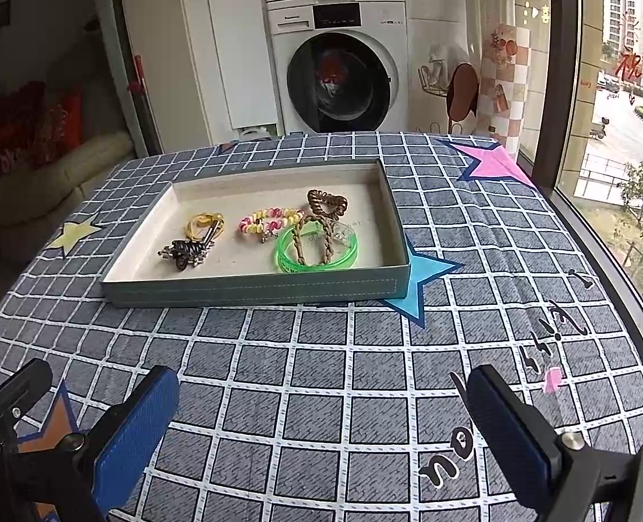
How much farther from the viewer is the spot at pixel (293, 376) than the spot at pixel (353, 475)? Answer: 5.9 centimetres
Can you tell how far the spot at pixel (273, 111) is from the camera? Answer: 152.2 centimetres
The spot at pixel (402, 83) — depth? Answer: 135.2 centimetres
Could you estimate how far the spot at pixel (455, 153) is from the camera? Answer: 50.4 centimetres
Distance between the spot at pixel (455, 153) and the spot at pixel (273, 111) please Answer: 123.8 centimetres
